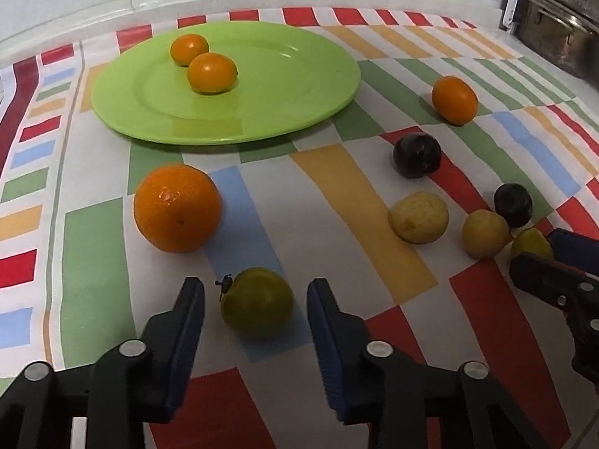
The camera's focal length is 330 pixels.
Q: What depth does the camera see the green plate at? Roughly is fine.
A: 255 mm
Q: What does the orange fruit at (176, 203) measure across? Roughly is fine.
A: 39 mm
Q: Of the orange fruit at (176, 203) and the small dark fruit at (416, 151), which lies nearer to the camera?
A: the orange fruit
